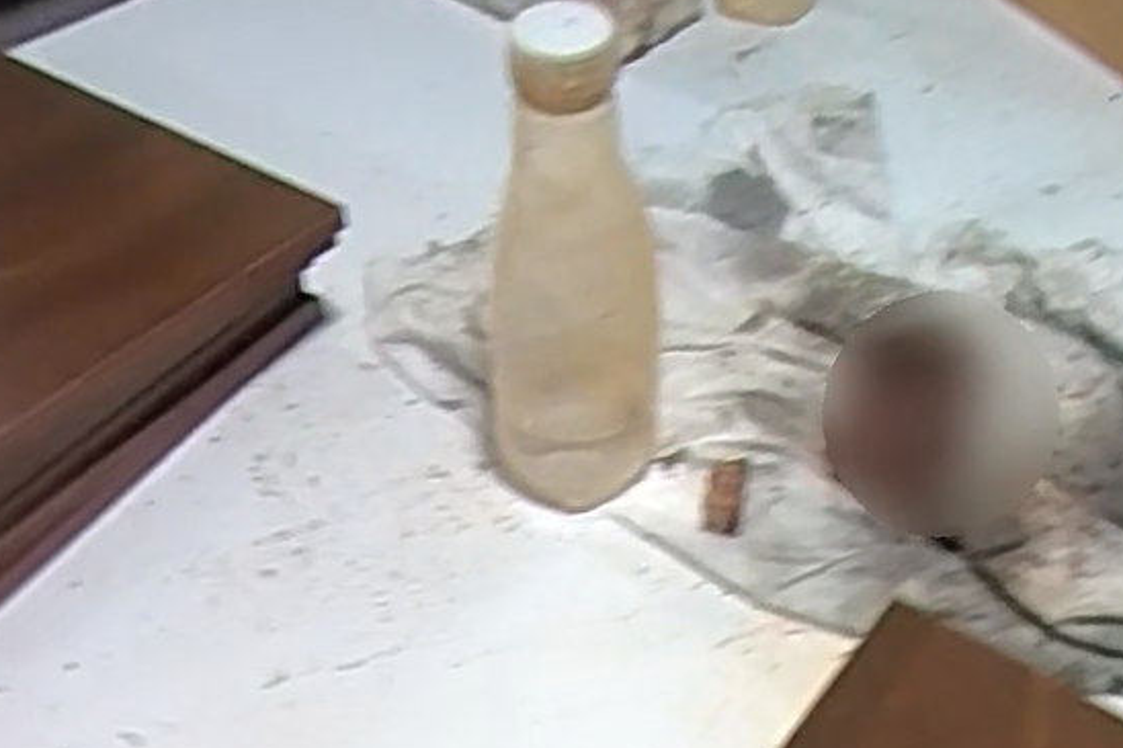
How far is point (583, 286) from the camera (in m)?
0.531
